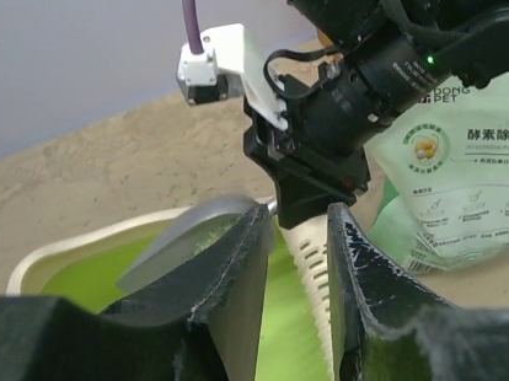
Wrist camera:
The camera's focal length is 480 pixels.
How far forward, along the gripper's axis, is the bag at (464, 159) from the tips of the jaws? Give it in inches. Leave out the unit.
8.2
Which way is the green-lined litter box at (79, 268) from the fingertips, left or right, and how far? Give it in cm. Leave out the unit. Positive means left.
24.5
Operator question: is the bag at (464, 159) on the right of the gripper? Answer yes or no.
Yes.
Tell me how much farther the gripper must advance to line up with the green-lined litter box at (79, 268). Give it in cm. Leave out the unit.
14.7
